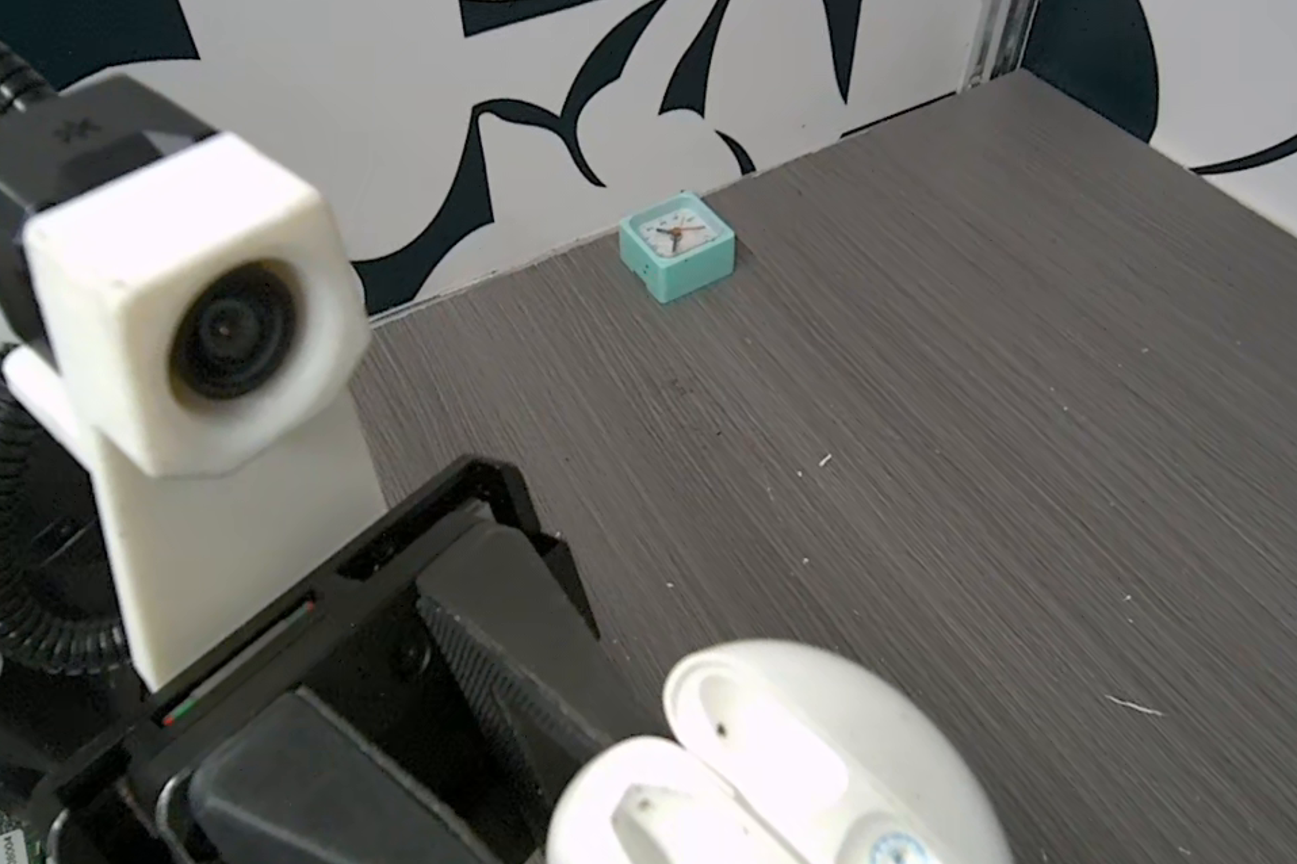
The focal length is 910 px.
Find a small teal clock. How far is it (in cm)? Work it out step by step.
Position in the image: (678, 248)
Edge pixels: (630, 268), (726, 224)
Size in the image = √((726 - 630)² + (268 - 224)²) = 106 px
Real size ≈ 7.0 cm
Depth = focal length × real size / size in the image = 910 × 7.0 / 106 = 60.1 cm
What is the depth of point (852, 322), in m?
0.586
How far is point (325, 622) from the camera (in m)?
0.148
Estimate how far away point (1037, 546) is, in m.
0.473
